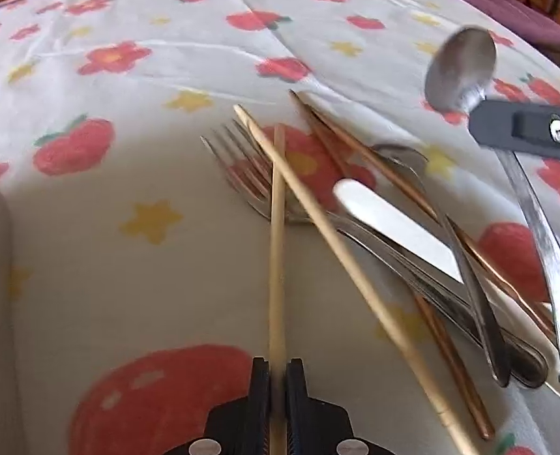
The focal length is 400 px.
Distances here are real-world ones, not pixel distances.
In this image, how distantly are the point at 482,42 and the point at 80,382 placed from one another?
0.657ft

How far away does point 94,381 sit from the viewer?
121 millimetres

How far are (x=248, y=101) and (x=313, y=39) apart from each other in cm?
10.9

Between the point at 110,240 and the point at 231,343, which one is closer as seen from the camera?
the point at 231,343

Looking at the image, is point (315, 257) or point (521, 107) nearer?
point (521, 107)

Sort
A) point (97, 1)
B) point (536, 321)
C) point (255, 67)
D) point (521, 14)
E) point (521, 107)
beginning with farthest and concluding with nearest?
point (521, 14), point (97, 1), point (255, 67), point (536, 321), point (521, 107)

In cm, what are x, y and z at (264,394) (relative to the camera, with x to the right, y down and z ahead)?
(-0.4, 4.1, 9.4)

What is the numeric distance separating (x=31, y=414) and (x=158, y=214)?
9.8 centimetres

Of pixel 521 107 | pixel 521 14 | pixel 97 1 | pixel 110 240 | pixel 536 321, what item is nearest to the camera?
pixel 521 107

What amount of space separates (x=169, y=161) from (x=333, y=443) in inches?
6.07

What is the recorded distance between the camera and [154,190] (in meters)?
0.179

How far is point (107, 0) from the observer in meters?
0.360

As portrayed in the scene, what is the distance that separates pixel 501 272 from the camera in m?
0.148

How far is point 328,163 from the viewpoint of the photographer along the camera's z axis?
0.643 feet

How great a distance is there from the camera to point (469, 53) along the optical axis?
14.0cm

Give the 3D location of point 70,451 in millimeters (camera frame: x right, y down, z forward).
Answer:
(-70, 72, 104)

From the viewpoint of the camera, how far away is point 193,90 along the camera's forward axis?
234 mm

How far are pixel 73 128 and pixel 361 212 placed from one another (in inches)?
6.65

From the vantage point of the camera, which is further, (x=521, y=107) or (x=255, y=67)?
(x=255, y=67)

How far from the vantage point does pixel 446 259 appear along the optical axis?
0.496ft

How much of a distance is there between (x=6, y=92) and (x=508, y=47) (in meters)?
0.474

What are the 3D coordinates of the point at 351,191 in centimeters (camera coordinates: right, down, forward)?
(3.0, -1.5, 16.7)

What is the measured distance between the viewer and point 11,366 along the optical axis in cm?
11.6
